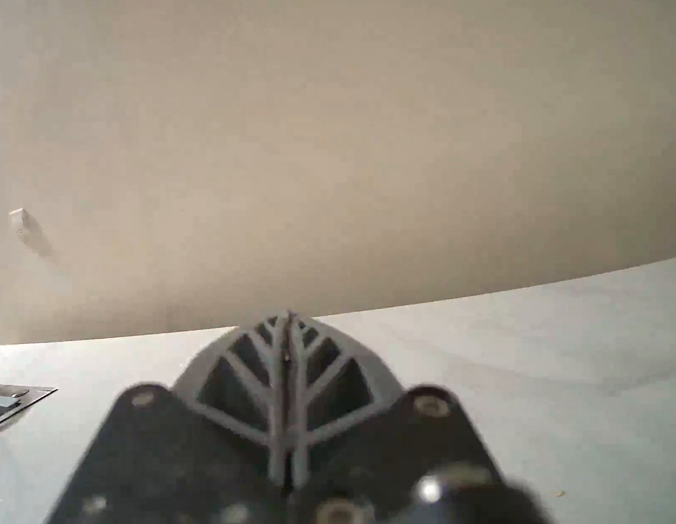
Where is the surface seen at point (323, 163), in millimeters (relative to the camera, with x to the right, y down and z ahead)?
(-28, -214, 884)

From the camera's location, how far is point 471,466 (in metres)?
0.07

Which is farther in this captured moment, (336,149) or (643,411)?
(336,149)

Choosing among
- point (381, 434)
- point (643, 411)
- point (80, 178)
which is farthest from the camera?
point (80, 178)

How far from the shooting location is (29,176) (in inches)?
44.00

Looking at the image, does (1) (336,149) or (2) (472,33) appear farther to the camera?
(1) (336,149)

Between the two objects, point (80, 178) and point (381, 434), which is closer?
point (381, 434)

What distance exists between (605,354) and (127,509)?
20.66 inches

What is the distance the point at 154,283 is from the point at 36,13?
35.24 inches

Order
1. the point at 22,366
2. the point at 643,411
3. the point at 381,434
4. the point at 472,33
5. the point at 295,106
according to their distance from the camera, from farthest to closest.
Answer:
1. the point at 22,366
2. the point at 295,106
3. the point at 472,33
4. the point at 643,411
5. the point at 381,434

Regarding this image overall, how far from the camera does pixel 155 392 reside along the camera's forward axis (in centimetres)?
7.9

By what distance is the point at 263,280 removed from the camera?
997mm

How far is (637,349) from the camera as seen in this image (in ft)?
1.45

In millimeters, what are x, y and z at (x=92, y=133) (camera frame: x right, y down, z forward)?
(-681, -347, 1015)

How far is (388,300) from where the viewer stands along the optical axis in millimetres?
934

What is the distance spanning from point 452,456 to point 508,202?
829 millimetres

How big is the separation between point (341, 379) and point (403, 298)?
0.84 m

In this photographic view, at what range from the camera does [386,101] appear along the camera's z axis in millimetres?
816

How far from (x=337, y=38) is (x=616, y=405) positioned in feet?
2.56

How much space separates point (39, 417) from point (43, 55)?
1.01 m

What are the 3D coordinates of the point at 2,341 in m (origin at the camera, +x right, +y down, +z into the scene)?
(-1.245, 0.329, 1.340)

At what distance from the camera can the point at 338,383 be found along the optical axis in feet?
0.31

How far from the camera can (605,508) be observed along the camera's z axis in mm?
271
